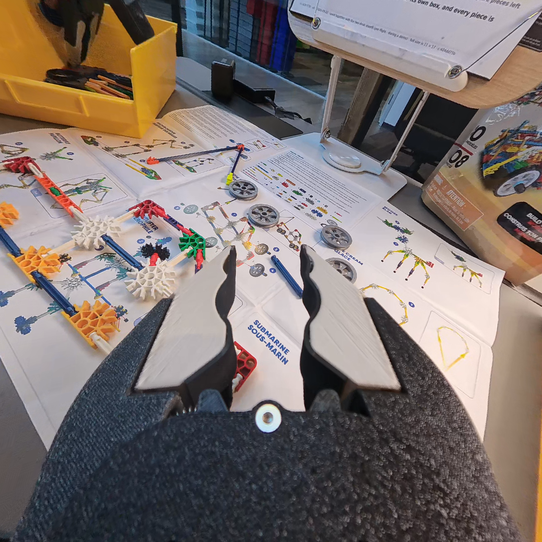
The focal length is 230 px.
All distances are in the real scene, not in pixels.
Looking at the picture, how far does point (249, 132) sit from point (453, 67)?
0.981 ft

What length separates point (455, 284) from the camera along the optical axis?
270 millimetres

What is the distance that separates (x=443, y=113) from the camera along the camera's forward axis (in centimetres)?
163.0

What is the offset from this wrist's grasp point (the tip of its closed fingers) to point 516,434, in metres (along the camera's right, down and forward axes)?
(0.188, 0.140, 0.022)

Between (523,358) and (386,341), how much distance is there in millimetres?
265

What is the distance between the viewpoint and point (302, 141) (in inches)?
17.88

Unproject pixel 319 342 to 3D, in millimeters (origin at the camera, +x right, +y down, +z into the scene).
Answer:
(16, 23, 75)

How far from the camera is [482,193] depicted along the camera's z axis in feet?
1.027

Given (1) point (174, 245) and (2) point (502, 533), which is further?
(1) point (174, 245)

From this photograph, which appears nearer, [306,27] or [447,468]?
[447,468]

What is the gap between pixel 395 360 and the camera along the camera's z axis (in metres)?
0.069

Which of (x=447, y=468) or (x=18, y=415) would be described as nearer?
(x=447, y=468)

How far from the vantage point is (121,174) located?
0.910ft

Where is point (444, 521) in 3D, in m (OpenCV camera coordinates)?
(0.029, 0.042, 0.038)

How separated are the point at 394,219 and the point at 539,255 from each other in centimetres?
16.3

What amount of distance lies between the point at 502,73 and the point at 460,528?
15.41 inches

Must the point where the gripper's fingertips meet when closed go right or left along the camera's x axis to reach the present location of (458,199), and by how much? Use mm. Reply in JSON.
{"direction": "right", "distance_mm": 279}

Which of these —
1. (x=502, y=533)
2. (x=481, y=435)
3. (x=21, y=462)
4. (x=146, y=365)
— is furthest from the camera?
(x=481, y=435)

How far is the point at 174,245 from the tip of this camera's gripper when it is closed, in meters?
0.120

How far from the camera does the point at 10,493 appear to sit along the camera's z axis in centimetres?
10.9

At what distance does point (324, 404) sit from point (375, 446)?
13 millimetres

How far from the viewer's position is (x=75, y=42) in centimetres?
38.0

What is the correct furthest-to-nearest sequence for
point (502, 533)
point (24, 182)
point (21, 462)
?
point (24, 182), point (21, 462), point (502, 533)

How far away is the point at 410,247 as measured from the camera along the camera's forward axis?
29.8 centimetres

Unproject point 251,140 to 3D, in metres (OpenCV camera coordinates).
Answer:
(-0.035, -0.232, 0.404)

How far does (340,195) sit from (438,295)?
191mm

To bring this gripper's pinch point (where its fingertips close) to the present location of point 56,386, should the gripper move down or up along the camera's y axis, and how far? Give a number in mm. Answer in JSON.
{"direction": "down", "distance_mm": 84}
